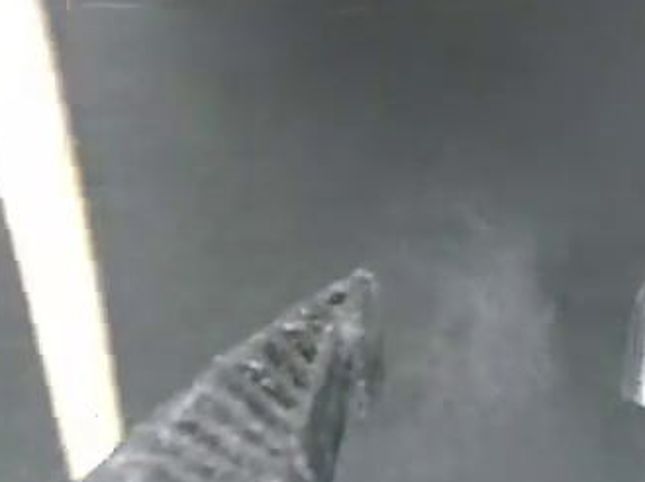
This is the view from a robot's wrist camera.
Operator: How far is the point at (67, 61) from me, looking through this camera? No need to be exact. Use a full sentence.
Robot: As far as I can tell, the point at (67, 61) is 19 cm from the camera.
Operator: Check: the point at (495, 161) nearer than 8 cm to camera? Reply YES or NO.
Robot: NO
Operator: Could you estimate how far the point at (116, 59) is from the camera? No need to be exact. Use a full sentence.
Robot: The z-distance from the camera to the point at (116, 59) is 19 cm.
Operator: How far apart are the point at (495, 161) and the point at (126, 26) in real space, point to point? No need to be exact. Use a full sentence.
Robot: In the real scene, the point at (495, 161) and the point at (126, 26) are separated by 8 cm, point to point.
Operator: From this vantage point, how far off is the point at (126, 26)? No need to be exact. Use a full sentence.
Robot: Seen from the camera, the point at (126, 26) lies at a depth of 19 cm.
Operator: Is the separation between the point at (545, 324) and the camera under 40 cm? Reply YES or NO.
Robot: YES
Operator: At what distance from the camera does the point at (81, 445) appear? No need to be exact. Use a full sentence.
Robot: Measured from the camera, the point at (81, 445) is 20 cm away.
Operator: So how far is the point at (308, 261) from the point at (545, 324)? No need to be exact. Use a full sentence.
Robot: As the crow flies, the point at (308, 261) to the point at (545, 324) is 5 cm.
